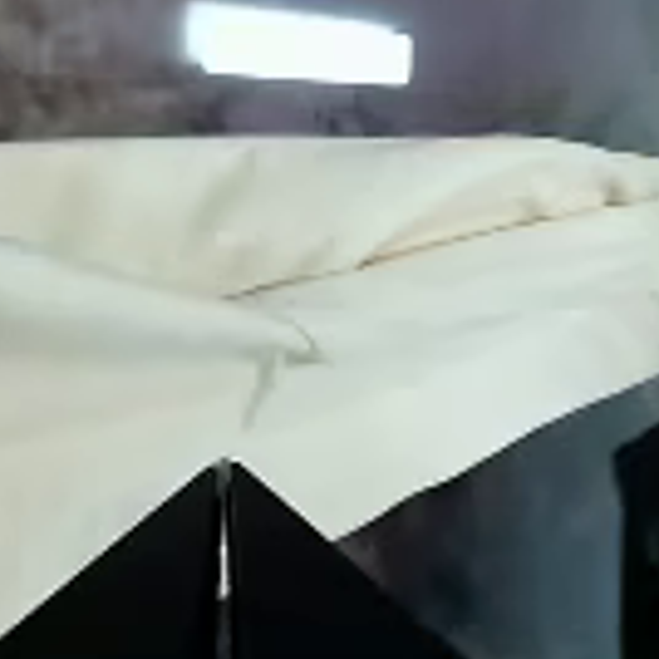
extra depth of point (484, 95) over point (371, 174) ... 2.8 in
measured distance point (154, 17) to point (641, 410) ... 20.4 in
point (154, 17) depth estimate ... 14.8 in
